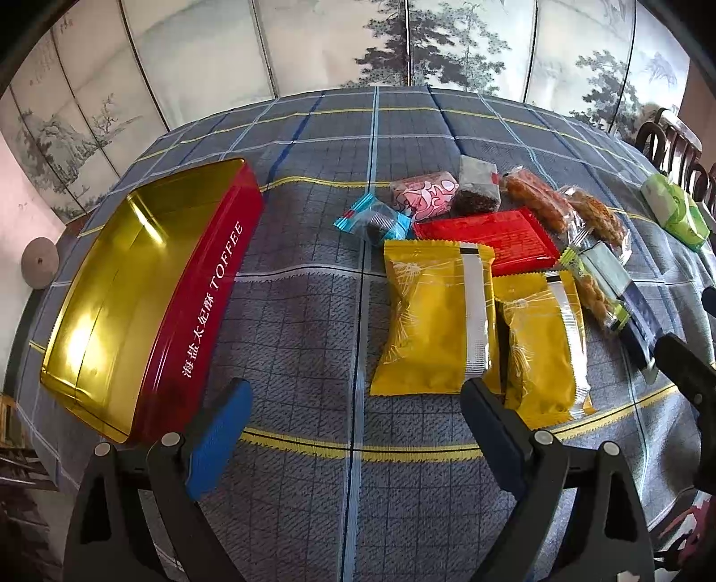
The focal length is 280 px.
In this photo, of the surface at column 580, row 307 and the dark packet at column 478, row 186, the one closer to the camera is the surface at column 580, row 307.
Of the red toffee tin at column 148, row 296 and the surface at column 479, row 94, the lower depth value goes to the red toffee tin at column 148, row 296.
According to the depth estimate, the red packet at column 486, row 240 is 17.7 cm from the camera.
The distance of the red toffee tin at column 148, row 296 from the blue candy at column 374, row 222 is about 21.0 cm.
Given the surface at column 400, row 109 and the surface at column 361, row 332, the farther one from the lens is the surface at column 400, row 109.
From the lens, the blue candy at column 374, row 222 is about 17.7 cm away.
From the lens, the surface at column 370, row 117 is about 33.3 cm away.
